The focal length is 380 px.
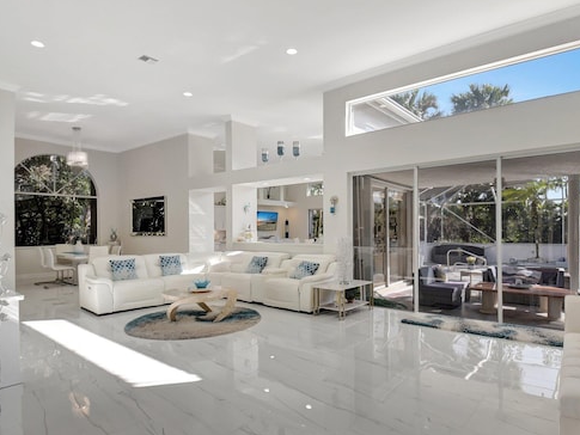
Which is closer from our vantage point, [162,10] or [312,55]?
[162,10]

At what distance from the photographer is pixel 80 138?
10365 millimetres

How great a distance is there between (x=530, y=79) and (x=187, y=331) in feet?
17.8

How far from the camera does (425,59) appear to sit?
5467 mm

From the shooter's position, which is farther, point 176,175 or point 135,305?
point 176,175

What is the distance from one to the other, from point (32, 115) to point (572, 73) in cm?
974

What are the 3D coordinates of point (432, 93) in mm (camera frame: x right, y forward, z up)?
(2137, 5527, 1853)

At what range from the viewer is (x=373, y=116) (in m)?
6.31

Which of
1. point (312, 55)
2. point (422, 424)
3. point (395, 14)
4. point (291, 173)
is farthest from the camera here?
point (291, 173)

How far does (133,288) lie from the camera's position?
630cm

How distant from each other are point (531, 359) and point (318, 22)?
4426 mm

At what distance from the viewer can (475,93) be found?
16.8 feet

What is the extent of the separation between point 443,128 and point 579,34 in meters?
1.86

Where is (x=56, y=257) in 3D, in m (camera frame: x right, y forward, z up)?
(-5.79, 9.93, -1.00)

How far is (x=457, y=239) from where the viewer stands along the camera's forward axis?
17.5 ft

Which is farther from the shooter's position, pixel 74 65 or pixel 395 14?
pixel 74 65

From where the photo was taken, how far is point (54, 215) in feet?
35.2

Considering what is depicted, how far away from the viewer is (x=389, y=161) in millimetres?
5964

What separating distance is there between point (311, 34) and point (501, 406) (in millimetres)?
4555

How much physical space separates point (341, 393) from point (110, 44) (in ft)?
17.0

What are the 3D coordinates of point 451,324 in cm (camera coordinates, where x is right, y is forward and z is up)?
(217, 494, -143)

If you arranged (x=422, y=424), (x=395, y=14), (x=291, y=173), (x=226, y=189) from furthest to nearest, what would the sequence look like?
(x=226, y=189) → (x=291, y=173) → (x=395, y=14) → (x=422, y=424)

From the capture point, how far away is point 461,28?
4.69 metres
